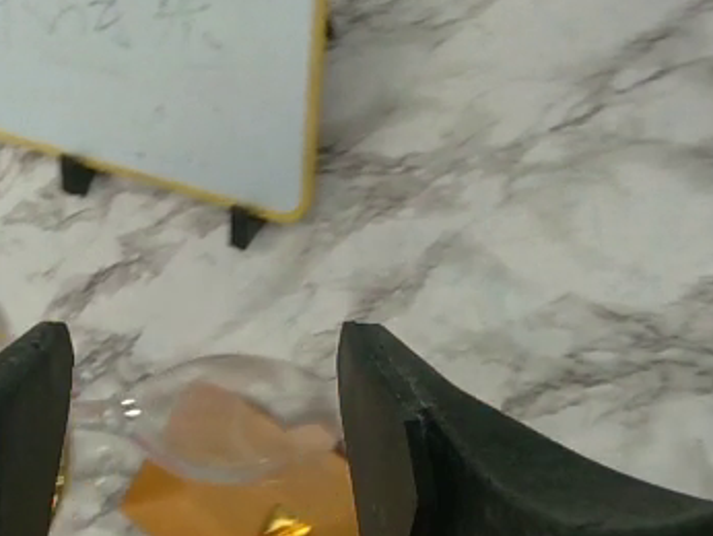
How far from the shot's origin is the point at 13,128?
1.924 ft

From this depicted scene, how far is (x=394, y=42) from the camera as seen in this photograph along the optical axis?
0.538 metres

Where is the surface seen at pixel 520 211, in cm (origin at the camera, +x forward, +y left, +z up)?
(50.1, -9.6, 3.4)

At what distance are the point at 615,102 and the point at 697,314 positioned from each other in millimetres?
129

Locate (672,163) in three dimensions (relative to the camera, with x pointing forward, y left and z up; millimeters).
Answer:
(480, -175, 59)

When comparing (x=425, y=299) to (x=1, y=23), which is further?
(x=1, y=23)

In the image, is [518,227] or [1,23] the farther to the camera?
[1,23]

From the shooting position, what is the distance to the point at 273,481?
0.504 m

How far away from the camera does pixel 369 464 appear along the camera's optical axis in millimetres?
123

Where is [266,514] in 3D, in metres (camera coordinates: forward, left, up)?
(0.502, 0.056, -0.152)

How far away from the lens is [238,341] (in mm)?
545

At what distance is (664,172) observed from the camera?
480mm

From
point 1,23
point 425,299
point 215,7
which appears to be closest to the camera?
point 215,7

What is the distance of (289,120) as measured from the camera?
48.5 centimetres

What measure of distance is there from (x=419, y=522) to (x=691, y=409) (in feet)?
1.338

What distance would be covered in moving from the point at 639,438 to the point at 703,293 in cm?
8.5

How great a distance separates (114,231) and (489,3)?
304mm

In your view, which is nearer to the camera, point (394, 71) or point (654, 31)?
point (654, 31)

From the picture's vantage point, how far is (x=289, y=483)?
0.501 metres

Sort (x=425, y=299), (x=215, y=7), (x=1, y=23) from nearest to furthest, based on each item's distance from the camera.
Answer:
(x=215, y=7), (x=425, y=299), (x=1, y=23)

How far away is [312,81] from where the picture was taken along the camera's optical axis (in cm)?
46.9

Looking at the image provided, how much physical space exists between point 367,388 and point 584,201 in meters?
0.394

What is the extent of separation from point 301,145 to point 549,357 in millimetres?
189
